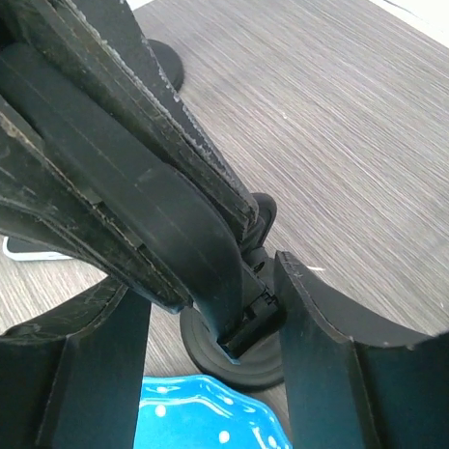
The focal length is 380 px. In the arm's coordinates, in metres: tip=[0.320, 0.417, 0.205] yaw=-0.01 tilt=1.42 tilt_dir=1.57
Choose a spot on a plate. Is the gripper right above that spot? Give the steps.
Plate: at (187, 412)
Going straight down, the gripper lands at: (213, 262)
Offset right in the image ≈ -0.031 m
Offset up in the image ≈ -0.042 m
Image right, in the arm's axes = (cos(yaw), sin(yaw)) = (cos(-0.01), sin(-0.01)) = (1.000, -0.010)
Image up, in the arm's axes = (-sin(yaw), cos(yaw)) = (0.010, 1.000)
Move = offset right × image right + offset up × image up = -0.031 × (1.000, -0.010) + (-0.042) × (0.010, 1.000) = (-0.031, -0.042) m
New position = tip + move = (0.320, 0.417) + (-0.031, -0.042) = (0.289, 0.375) m
Distance to move = √((-0.031)² + (-0.042)²) = 0.052 m
Lined up (within 0.02 m)? 0.052 ≥ 0.02, so no
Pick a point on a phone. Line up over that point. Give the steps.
Phone: at (18, 250)
Going straight down, the gripper lands at: (213, 262)
Offset right in the image ≈ -0.192 m
Offset up in the image ≈ 0.089 m
Image right, in the arm's axes = (cos(yaw), sin(yaw)) = (cos(-0.01), sin(-0.01)) = (1.000, -0.010)
Image up, in the arm's axes = (-sin(yaw), cos(yaw)) = (0.010, 1.000)
Move = offset right × image right + offset up × image up = -0.192 × (1.000, -0.010) + 0.089 × (0.010, 1.000) = (-0.191, 0.091) m
New position = tip + move = (0.320, 0.417) + (-0.191, 0.091) = (0.129, 0.508) m
Distance to move = √((-0.191)² + 0.091²) = 0.212 m
Lined up before the move (within 0.02 m)? 0.212 ≥ 0.02, so no
